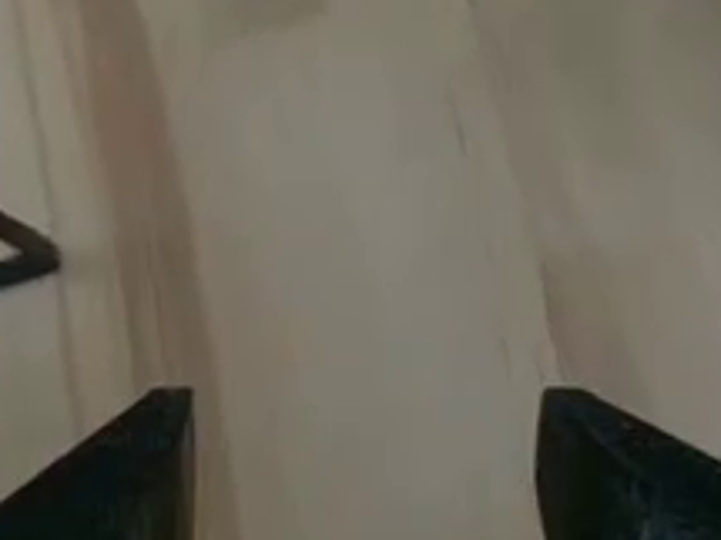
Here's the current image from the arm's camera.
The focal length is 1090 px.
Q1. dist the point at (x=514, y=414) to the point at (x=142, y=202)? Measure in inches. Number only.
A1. 5.8

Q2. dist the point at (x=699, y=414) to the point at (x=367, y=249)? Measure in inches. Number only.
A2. 4.5

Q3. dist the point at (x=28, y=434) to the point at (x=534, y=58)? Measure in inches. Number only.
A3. 8.4

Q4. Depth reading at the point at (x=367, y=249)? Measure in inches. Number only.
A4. 14.3

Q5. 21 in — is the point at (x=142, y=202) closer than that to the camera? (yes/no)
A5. Yes.

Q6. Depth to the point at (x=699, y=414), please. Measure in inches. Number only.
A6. 13.0

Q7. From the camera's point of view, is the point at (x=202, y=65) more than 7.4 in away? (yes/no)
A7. Yes.

